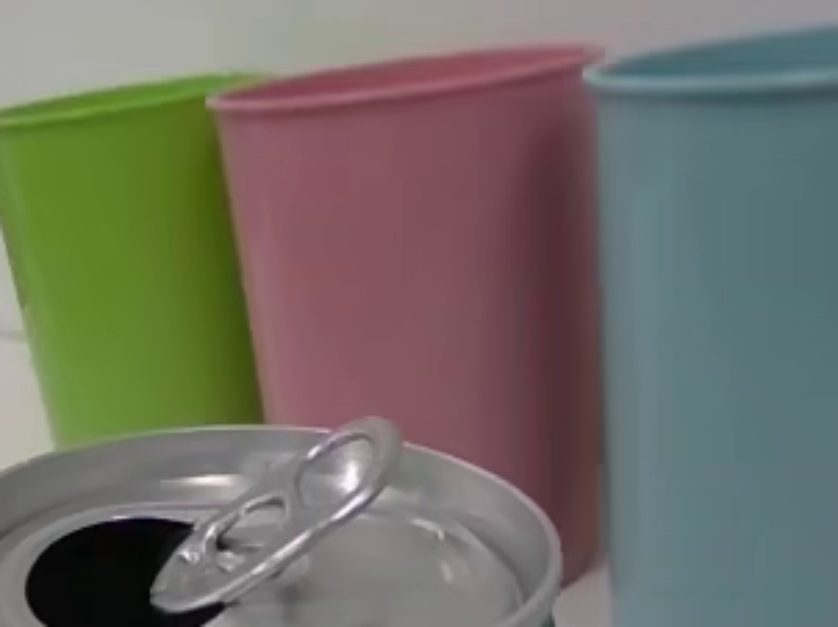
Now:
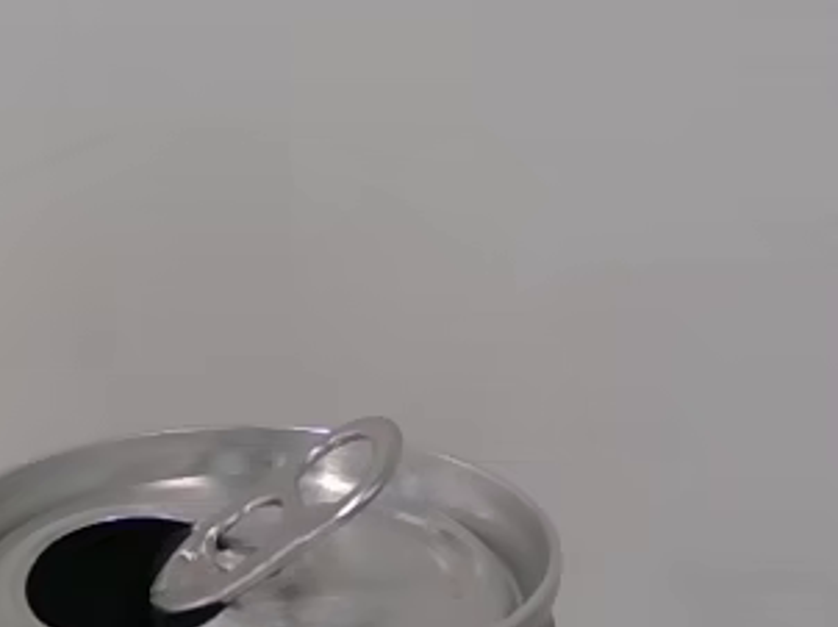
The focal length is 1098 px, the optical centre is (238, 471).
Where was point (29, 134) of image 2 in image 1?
out of view
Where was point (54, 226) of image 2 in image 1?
out of view
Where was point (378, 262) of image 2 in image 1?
out of view
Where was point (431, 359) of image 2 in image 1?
out of view
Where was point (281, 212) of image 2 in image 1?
out of view
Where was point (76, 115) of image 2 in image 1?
out of view
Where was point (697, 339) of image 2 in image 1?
out of view
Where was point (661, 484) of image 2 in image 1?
out of view
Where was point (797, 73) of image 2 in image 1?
out of view
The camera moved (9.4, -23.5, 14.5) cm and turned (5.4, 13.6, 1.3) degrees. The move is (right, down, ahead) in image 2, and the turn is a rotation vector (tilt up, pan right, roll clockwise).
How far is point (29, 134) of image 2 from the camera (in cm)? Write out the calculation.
In image 1: out of view, so can't triangulate
Depth by eye ≈ 35.7 cm
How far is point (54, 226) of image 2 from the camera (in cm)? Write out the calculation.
In image 1: out of view, so can't triangulate
Depth by eye ≈ 36.2 cm
